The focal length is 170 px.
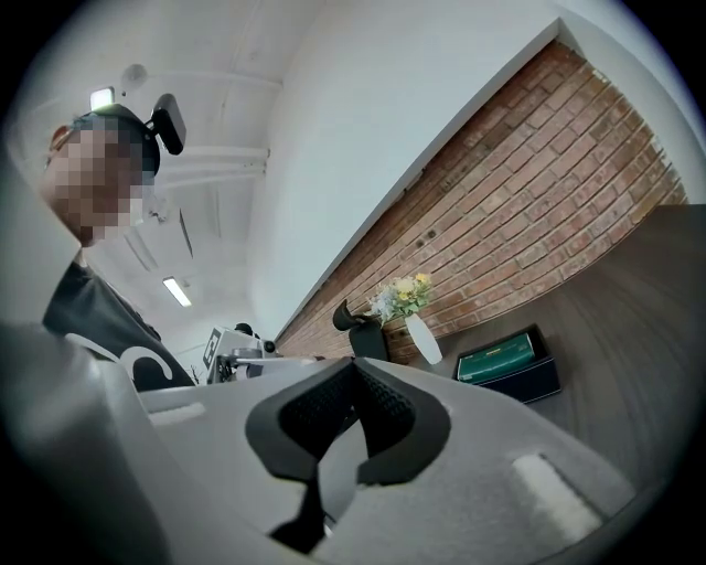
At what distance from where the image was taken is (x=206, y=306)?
347.0 cm

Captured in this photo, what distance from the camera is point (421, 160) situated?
0.534m

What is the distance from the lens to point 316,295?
1571 millimetres

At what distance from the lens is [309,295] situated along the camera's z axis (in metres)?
1.418

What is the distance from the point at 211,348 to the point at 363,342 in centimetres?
86.8

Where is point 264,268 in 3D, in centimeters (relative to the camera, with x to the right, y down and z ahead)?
(-128.5, -14.1, 221.7)

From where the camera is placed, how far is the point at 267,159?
56.20 inches

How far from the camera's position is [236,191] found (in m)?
1.810

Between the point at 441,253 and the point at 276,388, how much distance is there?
0.757 meters

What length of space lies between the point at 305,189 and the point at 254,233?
162.8cm

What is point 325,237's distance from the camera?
1.017m

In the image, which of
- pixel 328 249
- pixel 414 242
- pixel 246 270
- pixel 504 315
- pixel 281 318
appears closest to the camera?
pixel 504 315

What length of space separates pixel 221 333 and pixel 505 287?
0.831 meters

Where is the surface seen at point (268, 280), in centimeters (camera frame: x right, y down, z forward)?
(-119.0, 3.2, 217.7)

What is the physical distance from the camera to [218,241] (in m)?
2.334

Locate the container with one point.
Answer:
(524, 379)

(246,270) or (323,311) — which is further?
(246,270)
